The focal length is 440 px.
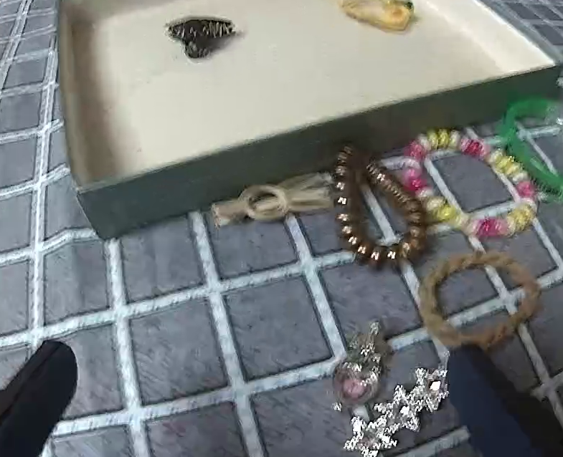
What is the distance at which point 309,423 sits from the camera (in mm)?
151

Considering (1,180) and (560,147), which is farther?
(560,147)

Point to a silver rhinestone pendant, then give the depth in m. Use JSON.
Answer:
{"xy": [355, 385], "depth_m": 0.159}

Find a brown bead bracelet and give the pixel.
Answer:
(373,218)

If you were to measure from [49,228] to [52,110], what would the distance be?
0.093 meters

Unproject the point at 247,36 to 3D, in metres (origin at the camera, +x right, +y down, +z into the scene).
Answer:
(-0.023, -0.132, 0.283)

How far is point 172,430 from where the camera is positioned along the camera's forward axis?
5.80 inches

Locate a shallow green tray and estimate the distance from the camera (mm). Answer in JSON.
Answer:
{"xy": [313, 155], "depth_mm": 203}

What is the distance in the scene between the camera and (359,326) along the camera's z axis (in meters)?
0.173

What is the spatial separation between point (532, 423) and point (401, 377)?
3.63 inches

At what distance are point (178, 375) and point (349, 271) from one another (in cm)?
8.3

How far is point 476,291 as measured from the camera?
183mm

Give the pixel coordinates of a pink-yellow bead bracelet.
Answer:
(470, 185)

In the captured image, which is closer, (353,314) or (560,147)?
(353,314)

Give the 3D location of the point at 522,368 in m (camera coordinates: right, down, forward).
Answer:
(0.103, 0.060, 0.162)

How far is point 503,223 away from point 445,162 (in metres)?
0.047

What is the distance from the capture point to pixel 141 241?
192 mm

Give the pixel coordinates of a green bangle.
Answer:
[555,150]

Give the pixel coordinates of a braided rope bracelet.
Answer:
[478,299]

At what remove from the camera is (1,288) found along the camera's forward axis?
17.6cm

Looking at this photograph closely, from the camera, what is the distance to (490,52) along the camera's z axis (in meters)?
0.289

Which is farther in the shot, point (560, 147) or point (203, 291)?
point (560, 147)

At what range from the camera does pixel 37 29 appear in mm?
300
